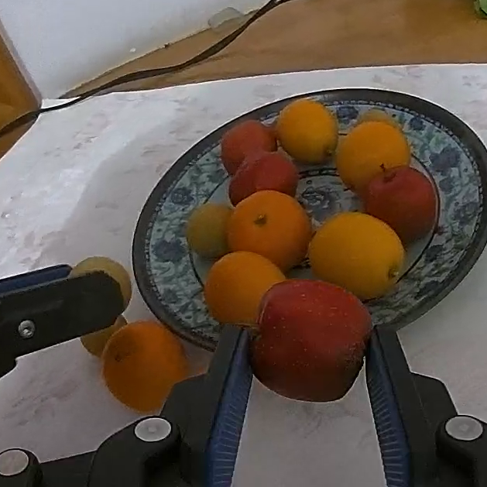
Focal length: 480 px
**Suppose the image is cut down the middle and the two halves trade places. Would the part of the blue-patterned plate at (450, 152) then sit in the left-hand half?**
yes

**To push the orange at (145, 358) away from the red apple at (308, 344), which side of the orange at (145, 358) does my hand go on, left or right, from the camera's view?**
right

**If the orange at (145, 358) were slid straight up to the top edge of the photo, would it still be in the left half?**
yes

